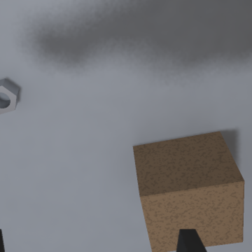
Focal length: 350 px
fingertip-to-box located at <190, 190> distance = 4.3 inches
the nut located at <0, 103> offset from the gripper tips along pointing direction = 4.9 inches
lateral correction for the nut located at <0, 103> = Left
